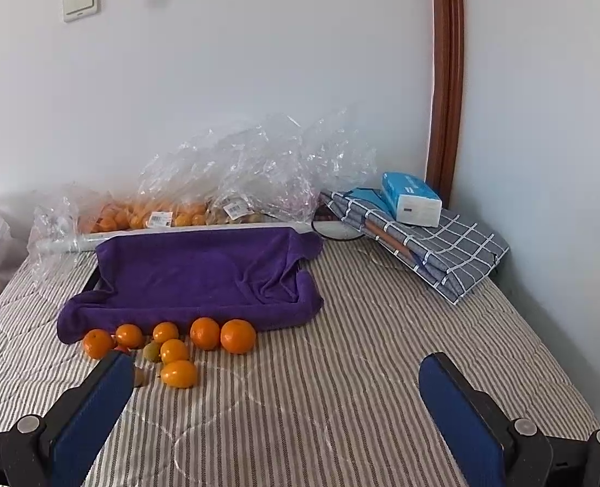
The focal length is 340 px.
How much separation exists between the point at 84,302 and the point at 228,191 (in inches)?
13.65

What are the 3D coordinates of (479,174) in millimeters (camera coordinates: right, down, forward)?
(398, -156, 658)

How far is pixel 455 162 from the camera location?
742 mm

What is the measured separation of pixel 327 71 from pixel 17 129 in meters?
0.735

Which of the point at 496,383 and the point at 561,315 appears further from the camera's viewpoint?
the point at 561,315

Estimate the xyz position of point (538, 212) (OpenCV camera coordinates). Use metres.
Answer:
(0.429, -0.059, 0.490)

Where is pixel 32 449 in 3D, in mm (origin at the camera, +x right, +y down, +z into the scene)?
(-63, 49, 49)

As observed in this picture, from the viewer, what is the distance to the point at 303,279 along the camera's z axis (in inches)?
18.16

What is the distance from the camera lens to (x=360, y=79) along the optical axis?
66.8cm

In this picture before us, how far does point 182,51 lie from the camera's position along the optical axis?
1.879 feet

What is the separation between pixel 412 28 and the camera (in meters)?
0.623

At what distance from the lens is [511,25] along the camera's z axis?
0.443 metres

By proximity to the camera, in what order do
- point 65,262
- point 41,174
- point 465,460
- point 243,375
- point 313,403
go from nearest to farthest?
1. point 465,460
2. point 313,403
3. point 243,375
4. point 65,262
5. point 41,174

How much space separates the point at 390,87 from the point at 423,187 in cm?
25.4

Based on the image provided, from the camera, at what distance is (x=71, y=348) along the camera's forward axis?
0.366 meters

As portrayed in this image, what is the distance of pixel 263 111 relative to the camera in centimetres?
66.8

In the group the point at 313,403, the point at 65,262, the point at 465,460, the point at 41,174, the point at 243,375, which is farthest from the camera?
the point at 41,174

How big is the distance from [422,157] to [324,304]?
0.515 meters

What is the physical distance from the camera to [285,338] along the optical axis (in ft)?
1.350

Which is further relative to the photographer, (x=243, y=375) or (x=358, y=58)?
(x=358, y=58)

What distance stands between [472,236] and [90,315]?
0.658 m

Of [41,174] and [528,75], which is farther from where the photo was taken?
[41,174]

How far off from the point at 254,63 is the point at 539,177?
0.588 m
